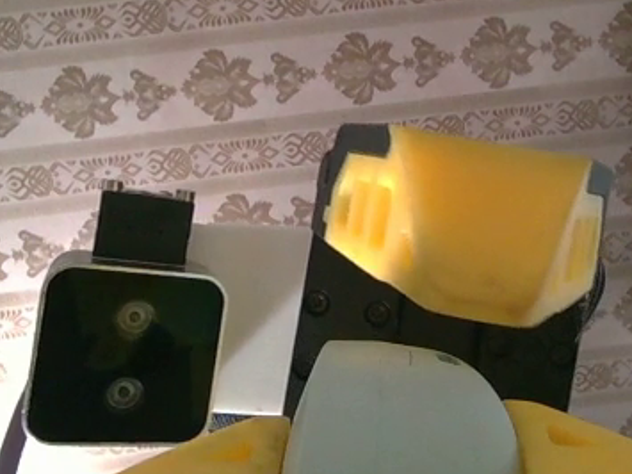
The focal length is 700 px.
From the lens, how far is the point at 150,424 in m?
0.171

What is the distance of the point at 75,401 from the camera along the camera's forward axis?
6.57 inches

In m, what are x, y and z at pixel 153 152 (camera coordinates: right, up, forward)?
(-0.157, 0.084, 0.693)

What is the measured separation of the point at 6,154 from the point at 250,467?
2.282 ft

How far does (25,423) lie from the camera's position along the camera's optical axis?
16.5cm

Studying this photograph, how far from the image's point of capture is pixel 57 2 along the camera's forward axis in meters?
0.659

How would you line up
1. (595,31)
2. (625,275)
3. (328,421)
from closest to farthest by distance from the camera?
1. (328,421)
2. (595,31)
3. (625,275)

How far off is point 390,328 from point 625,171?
0.594m

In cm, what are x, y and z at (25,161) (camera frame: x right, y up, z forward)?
(-28.2, 7.5, 70.1)

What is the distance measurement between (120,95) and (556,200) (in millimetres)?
636

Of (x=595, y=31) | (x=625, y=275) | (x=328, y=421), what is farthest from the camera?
(x=625, y=275)

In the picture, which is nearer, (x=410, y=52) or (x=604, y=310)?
(x=410, y=52)

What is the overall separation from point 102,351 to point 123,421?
0.057ft

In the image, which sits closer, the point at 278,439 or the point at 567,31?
the point at 278,439

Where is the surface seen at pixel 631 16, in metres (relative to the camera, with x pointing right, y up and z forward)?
(0.307, 0.214, 0.636)

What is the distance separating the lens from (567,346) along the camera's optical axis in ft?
0.537

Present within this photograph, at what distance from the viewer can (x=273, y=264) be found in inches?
7.45

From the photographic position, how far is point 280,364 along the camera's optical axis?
18.7cm

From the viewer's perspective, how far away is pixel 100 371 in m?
0.167

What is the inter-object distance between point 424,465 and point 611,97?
2.194 feet

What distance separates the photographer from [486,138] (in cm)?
67.5

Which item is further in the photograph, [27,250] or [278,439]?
[27,250]

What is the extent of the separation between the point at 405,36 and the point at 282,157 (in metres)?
0.168
